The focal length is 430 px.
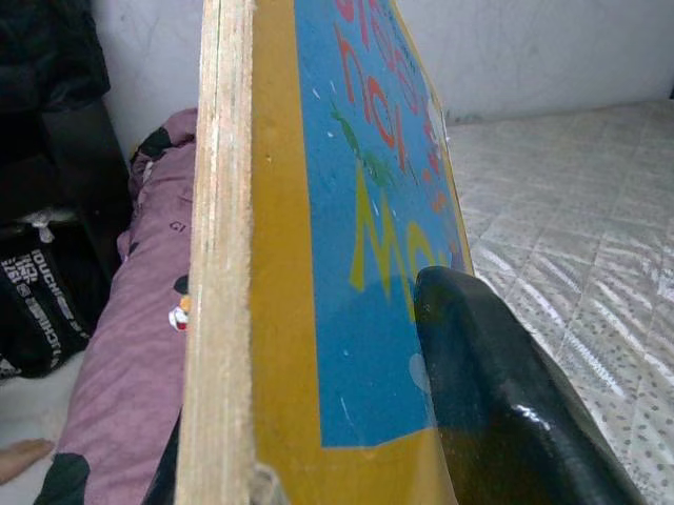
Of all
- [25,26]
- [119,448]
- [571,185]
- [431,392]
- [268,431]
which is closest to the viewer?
[268,431]

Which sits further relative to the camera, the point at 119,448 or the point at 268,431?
the point at 119,448

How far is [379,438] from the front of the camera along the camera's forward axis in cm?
6.9

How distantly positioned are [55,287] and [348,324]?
119.0cm

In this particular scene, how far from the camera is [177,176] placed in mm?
1031

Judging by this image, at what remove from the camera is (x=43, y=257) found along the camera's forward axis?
1.007m

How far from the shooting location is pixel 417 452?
7.6cm

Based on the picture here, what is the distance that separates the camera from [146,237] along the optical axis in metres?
0.843

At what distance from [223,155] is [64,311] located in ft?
3.958

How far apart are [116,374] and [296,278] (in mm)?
590

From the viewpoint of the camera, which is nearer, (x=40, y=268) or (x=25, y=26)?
(x=25, y=26)

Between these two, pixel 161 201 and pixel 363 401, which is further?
pixel 161 201

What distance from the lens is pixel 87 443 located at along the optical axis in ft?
1.551

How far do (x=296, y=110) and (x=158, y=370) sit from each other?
1.831 ft

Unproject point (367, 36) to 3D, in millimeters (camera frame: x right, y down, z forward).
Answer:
(9, -68, 133)

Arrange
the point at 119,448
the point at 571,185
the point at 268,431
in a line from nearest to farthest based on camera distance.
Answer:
the point at 268,431 < the point at 119,448 < the point at 571,185

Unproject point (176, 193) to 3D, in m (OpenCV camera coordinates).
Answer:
(-0.371, -0.134, 0.960)

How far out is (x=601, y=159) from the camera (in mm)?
1092

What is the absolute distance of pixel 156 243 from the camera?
0.819m

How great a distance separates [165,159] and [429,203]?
111.4 centimetres

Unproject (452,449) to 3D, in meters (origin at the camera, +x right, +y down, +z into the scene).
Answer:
(0.019, 0.034, 0.073)

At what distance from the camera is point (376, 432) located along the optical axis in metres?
0.069

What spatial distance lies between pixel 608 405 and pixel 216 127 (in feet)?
1.879
